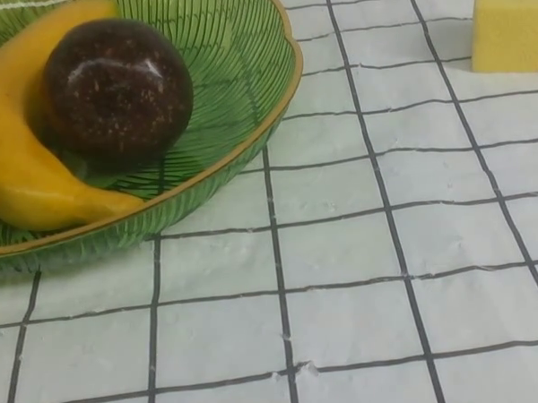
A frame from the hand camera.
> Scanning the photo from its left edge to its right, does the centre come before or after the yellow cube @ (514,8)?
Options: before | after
before
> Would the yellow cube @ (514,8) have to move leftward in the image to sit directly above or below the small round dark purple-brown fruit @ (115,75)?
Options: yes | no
yes
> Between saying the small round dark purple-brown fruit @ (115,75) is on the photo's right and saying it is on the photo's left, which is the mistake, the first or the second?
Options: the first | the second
the first
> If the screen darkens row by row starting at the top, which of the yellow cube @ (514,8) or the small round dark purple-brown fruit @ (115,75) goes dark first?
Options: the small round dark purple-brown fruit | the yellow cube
the yellow cube
